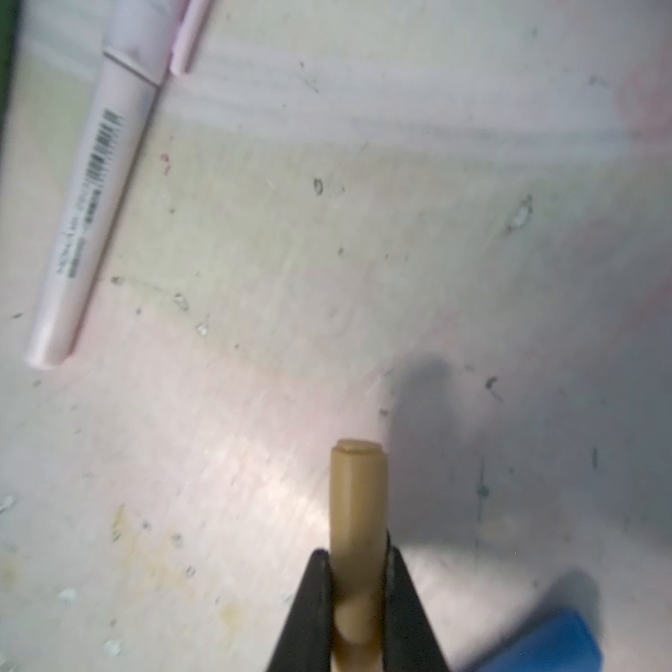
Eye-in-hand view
**Does the tan cap at (357, 494) sit sideways between the blue cap at (544, 645) and the image's left edge?
A: yes
B: no**
A

**Once the picture is given a quarter turn to the left, is the blue cap at (544, 645) positioned lower or higher than the tan cap at (357, 494)?
A: higher
B: lower**
A

